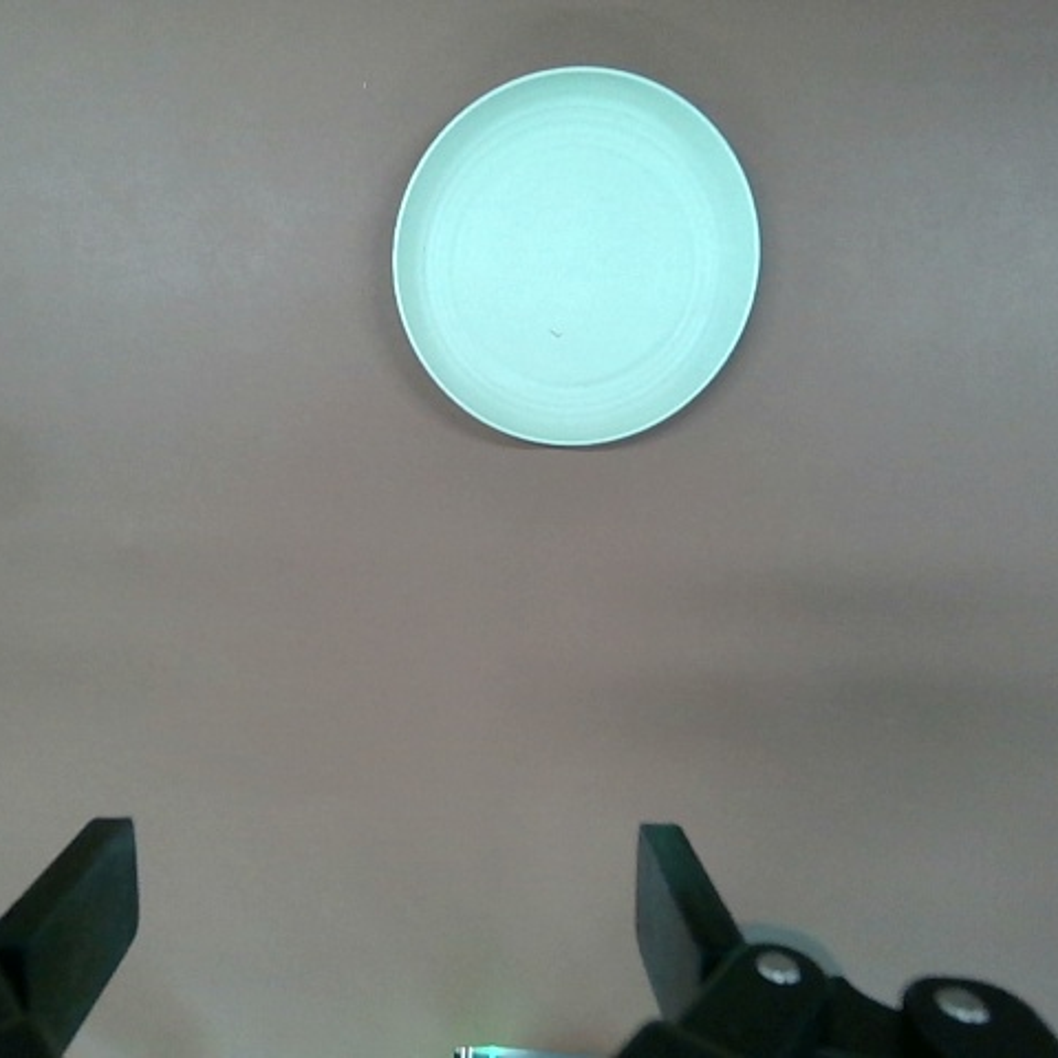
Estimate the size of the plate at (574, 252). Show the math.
Physical size ≈ 22.8 cm
Edge pixels: (576, 67), (576, 444)
Size in pixels = 444 − 67 = 377 px
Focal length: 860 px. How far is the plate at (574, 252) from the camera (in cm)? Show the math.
Depth = focal length × physical size ÷ size in pixels = 860 × 22.8 ÷ 377 = 52.0 cm
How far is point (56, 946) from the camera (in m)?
0.12
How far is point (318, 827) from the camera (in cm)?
64.6
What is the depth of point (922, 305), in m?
0.54
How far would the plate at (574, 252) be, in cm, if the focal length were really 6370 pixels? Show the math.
Depth = focal length × physical size ÷ size in pixels = 6370 × 22.8 ÷ 377 = 385.2 cm
